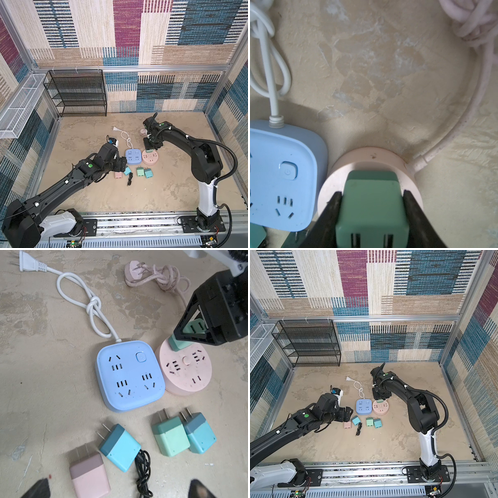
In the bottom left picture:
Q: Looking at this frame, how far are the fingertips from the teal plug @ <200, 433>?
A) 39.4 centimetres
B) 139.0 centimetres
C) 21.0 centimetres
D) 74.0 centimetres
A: C
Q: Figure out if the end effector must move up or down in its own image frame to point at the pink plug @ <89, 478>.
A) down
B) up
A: A
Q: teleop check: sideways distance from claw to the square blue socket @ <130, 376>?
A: 2.0 centimetres to the right
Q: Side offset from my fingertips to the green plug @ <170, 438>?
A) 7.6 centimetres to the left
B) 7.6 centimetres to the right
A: B
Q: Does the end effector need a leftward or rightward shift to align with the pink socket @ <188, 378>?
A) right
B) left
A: A
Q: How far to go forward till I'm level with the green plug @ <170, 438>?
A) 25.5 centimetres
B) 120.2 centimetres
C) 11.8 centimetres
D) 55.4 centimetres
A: C
